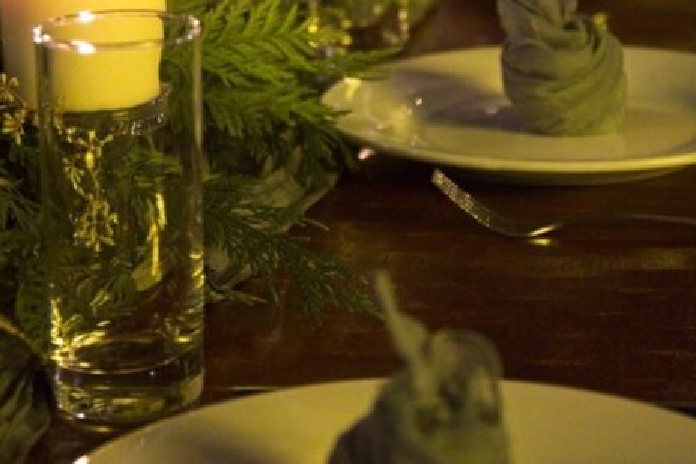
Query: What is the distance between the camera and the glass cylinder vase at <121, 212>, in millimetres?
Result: It's roughly 1254 millimetres from the lens.
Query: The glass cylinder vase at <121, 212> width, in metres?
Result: Around 0.067 metres across.
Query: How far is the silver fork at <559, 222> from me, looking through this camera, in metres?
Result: 1.472 metres from the camera.
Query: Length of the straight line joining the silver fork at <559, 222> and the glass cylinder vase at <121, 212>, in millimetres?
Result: I get 302 millimetres.
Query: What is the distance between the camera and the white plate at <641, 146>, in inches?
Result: It's 61.8 inches away.
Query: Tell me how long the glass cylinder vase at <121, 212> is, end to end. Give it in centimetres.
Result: I'd say 17.8 centimetres.
